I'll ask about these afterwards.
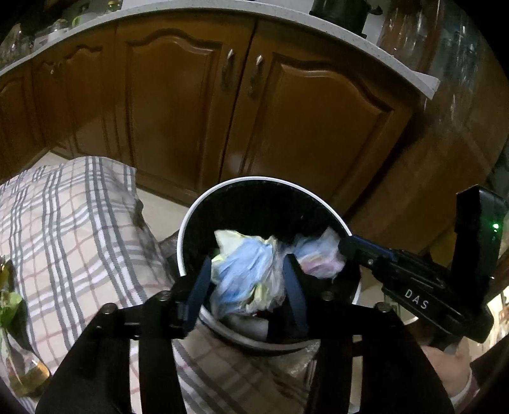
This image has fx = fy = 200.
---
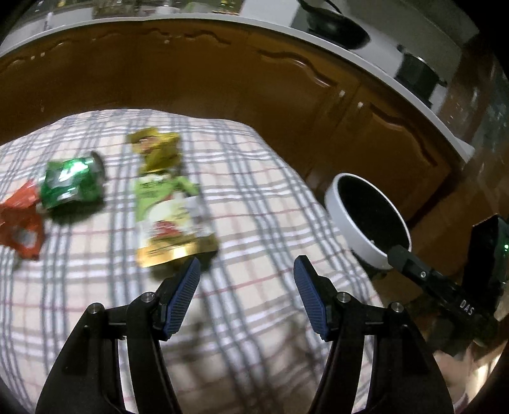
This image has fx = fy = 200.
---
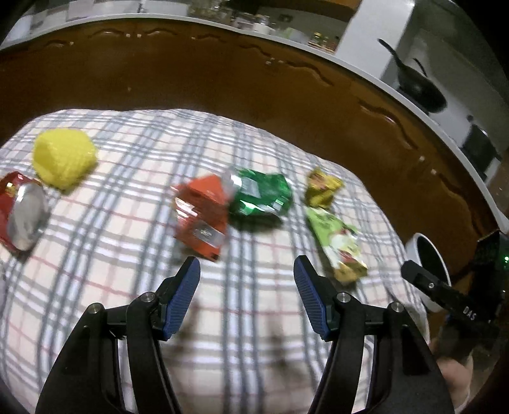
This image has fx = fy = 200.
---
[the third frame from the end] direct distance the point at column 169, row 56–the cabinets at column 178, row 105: 15.8 centimetres
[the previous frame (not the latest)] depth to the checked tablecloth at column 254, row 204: 24.4 centimetres
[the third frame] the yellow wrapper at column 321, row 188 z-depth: 25.5 centimetres
